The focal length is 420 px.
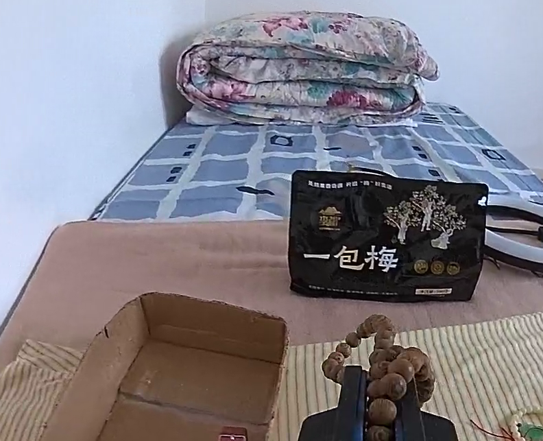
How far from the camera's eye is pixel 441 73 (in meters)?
1.560

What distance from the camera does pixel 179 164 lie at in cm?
96.9

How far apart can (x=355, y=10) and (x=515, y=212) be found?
1127 mm

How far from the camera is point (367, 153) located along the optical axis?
1.000 meters

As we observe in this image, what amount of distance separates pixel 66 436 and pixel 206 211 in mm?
487

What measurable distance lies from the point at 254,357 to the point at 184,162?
65.2 centimetres

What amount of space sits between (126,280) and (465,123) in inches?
48.19

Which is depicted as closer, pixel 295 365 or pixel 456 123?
pixel 295 365

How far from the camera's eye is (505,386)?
360mm

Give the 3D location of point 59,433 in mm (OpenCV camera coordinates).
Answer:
(-185, 160, 285)

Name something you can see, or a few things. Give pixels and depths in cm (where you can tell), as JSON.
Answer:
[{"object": "box", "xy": [100, 376], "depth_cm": 35.4}, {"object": "long brown wooden bead necklace", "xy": [382, 424]}]

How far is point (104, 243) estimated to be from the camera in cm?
61.9

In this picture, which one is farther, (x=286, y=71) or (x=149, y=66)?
(x=286, y=71)

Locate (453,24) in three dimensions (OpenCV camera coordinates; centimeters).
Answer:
(67.2, -81.2, 145.6)

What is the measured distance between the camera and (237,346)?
417 mm

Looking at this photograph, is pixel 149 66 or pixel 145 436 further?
pixel 149 66

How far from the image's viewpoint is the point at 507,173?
94.3 centimetres

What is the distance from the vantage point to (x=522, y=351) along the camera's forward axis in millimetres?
400
